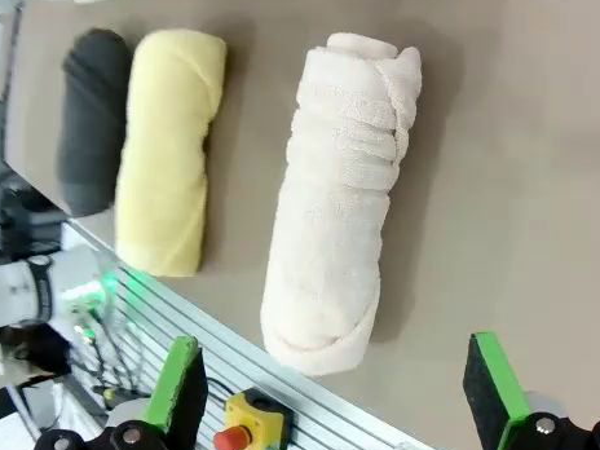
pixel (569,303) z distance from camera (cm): 25
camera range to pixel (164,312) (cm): 76
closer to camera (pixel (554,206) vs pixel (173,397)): pixel (173,397)
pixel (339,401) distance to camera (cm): 56
